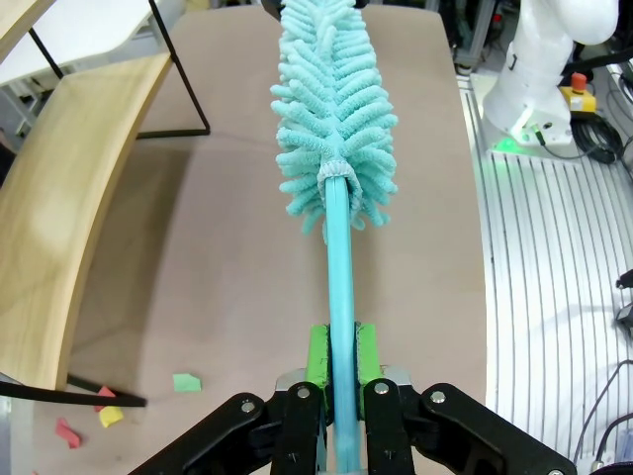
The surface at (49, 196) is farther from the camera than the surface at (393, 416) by 0.208 metres.
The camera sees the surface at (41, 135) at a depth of 0.345 metres.
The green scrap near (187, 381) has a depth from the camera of 0.376 metres.
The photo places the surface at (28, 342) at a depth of 0.237 metres.
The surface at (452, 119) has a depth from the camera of 0.516 metres.
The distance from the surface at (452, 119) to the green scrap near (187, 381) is 0.525 metres.
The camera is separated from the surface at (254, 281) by 0.424 metres.
